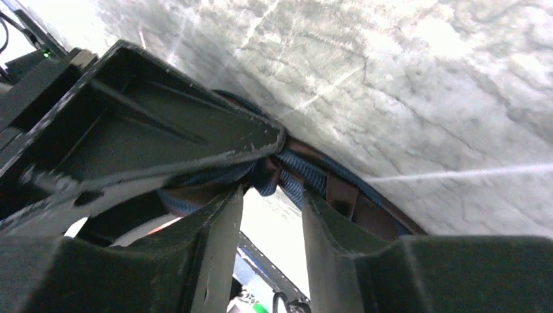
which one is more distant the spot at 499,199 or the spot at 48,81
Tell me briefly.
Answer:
The spot at 48,81 is the more distant one.
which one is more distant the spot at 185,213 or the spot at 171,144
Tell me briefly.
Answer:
The spot at 185,213 is the more distant one.
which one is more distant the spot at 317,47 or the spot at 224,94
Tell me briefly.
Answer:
The spot at 224,94 is the more distant one.
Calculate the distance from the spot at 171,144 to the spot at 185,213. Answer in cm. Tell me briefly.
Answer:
I'd say 4.4 cm.
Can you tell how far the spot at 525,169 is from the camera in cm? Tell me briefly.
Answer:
Somewhere near 7.1 cm.
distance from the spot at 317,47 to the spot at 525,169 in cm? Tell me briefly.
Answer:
My estimate is 6.7 cm.
